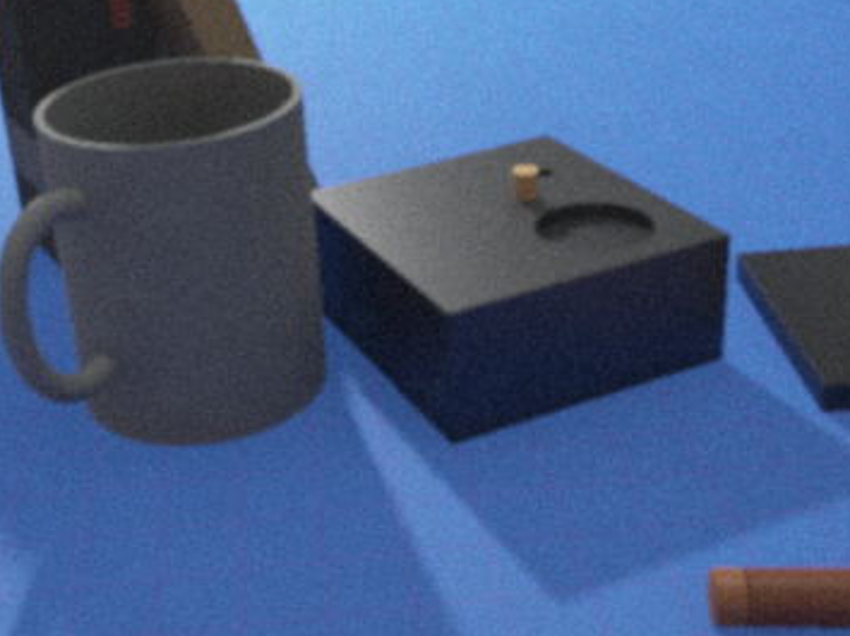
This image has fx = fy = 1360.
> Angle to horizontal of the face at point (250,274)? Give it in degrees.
90
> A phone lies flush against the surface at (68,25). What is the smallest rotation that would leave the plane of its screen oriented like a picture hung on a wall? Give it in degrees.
0
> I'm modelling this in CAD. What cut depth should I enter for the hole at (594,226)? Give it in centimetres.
0.5
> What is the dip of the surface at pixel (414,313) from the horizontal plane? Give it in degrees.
90
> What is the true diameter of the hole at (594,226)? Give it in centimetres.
4.2
